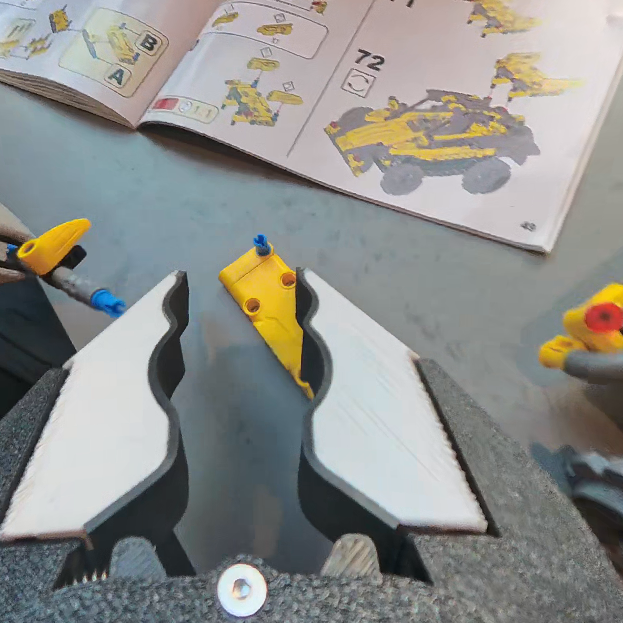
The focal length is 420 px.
Camera-to-yellow panel seen at (268, 305) range? 15.3 centimeters.
Distance of the open manual seen at (287, 32) relative to the yellow panel seen at (268, 305)? 12.7 centimeters.
So how far away from us is the point at (126, 8) in this picture? 20.3 centimeters.
